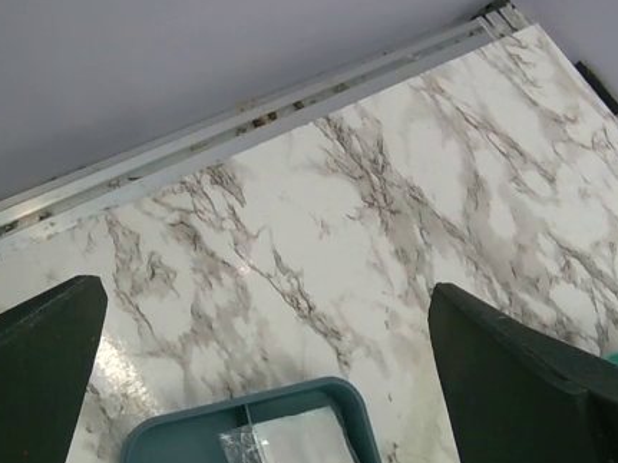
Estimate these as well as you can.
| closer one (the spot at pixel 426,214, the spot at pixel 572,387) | The spot at pixel 572,387. |
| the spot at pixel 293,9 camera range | 0.430 m. |
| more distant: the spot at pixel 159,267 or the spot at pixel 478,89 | The spot at pixel 478,89. |
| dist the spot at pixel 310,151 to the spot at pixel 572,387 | 0.406 m. |
